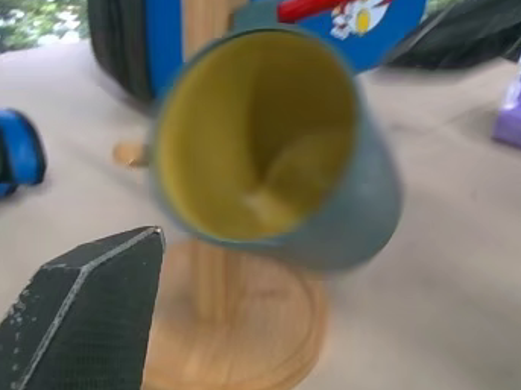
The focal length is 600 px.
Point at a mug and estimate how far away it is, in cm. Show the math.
Position in the image: (274, 163)
Opposite edges: (183, 67), (376, 254)
Span in pixels = sqrt((376 - 183)^2 + (254 - 67)^2) = 269 px
Real span ≈ 11.4 cm
Distance = focal length * real span / span in pixels = 600 * 11.4 / 269 = 25.4 cm
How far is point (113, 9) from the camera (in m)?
0.51
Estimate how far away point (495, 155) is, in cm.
53.6
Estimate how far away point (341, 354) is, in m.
0.32
